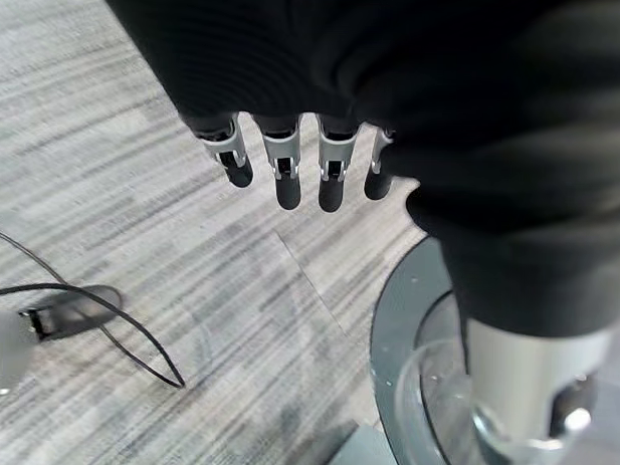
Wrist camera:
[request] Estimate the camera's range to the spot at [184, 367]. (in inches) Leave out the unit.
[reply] 19.6
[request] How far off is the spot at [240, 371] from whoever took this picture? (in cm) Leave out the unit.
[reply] 53.9
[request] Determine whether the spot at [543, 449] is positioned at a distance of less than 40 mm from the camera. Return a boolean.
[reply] false
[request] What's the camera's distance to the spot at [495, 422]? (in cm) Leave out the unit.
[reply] 9.0
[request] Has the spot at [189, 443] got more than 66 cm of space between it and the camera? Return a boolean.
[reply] false
